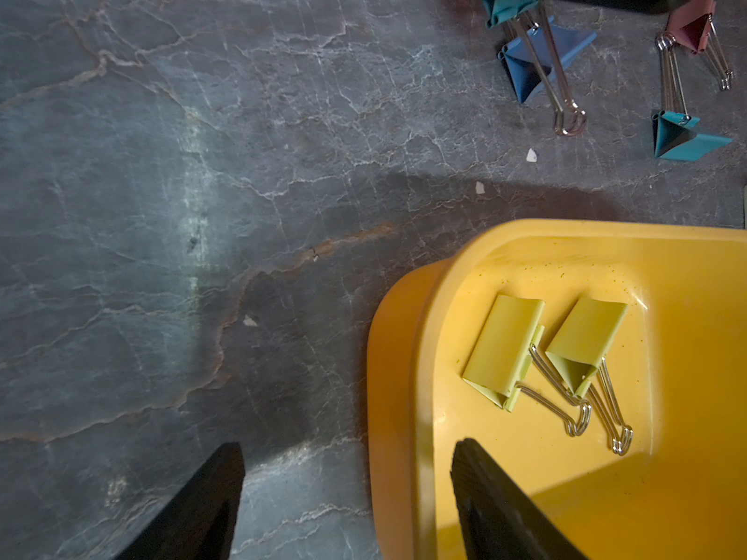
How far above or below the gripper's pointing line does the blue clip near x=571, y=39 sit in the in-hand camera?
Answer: up: 4.9 inches
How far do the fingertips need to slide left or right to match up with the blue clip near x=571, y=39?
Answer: right: 5.4 inches
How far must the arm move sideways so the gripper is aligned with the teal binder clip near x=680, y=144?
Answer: right: 9.9 inches
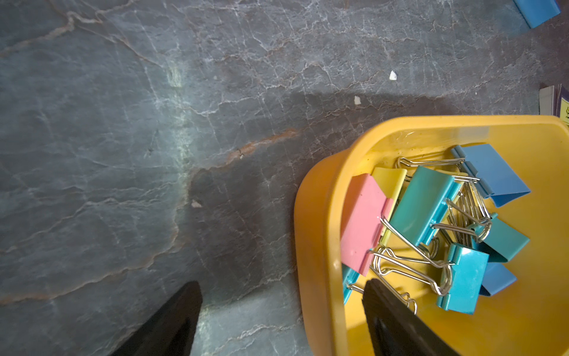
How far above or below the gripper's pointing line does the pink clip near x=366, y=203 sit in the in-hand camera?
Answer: up: 0.7 inches
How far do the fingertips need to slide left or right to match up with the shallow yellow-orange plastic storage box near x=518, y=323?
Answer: right: 7.8 inches
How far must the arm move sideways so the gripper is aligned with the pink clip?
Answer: right: 2.1 inches
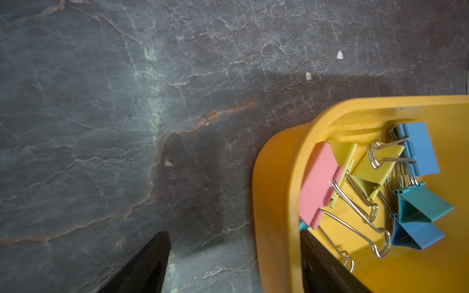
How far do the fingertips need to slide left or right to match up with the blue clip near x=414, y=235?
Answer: right: 7.3 inches
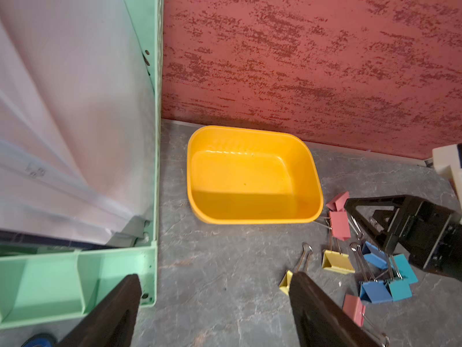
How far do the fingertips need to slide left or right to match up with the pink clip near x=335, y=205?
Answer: right: 10.2 inches
